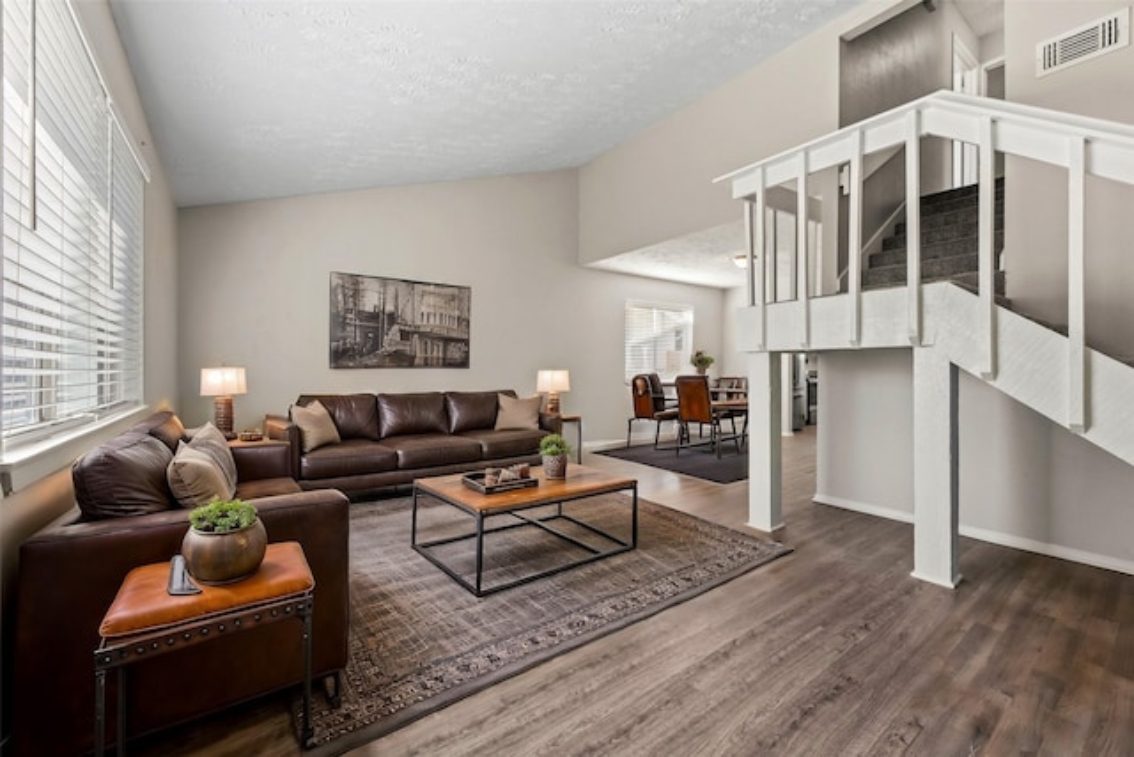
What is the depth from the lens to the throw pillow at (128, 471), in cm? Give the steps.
Edge pixels: (72, 477), (167, 478)
Physical size across the view: about 29.7 cm
Size in pixels = sqrt((167 - 72)^2 + (478 - 477)^2) = 95 px
Focal length: about 520 px
Distance from the camera = focal length * physical size / size in pixels = 520 * 29.7 / 95 = 162.6 cm
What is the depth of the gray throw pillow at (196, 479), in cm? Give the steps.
Edge pixels: (169, 488), (233, 488)
Physical size across the view: about 22.8 cm
Size in pixels = 233 - 169 = 64 px
Distance from the camera = focal length * physical size / size in pixels = 520 * 22.8 / 64 = 185.2 cm
